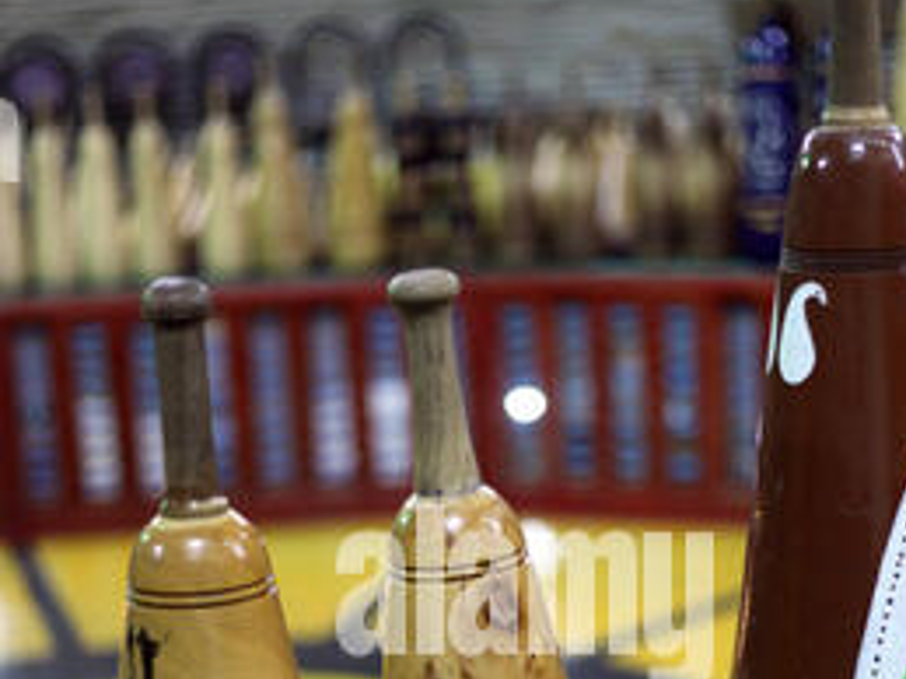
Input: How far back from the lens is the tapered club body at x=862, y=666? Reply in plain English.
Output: The distance between the lens and the tapered club body at x=862, y=666 is 1.99 m.
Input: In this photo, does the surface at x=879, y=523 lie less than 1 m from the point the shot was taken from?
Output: no
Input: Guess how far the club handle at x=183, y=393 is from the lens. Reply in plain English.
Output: Looking through the camera, the club handle at x=183, y=393 is about 1.84 m away.
